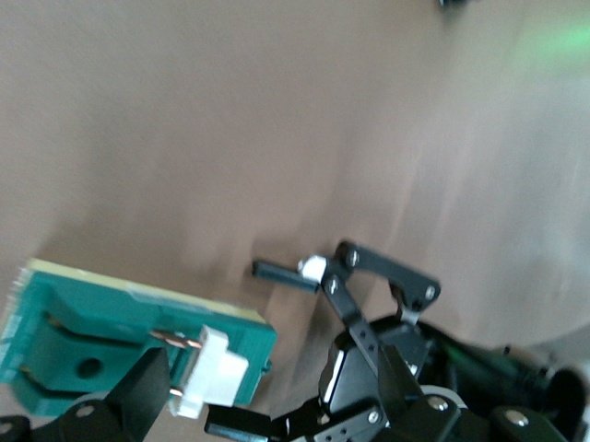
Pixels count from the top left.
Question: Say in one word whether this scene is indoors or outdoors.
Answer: indoors

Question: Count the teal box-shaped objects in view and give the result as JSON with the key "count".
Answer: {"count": 1}

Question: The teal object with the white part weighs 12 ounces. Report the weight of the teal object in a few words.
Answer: 12 ounces

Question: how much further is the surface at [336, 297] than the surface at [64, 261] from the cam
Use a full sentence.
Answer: Behind the surface at [64, 261], at a greater camera distance, sits the surface at [336, 297], by 0.04m.

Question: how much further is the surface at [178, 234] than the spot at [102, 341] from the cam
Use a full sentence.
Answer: From the viewpoint, the surface at [178, 234] is farther than the spot at [102, 341] by approximately 0.05m.

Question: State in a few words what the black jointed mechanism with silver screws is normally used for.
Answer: gripping and holding objects

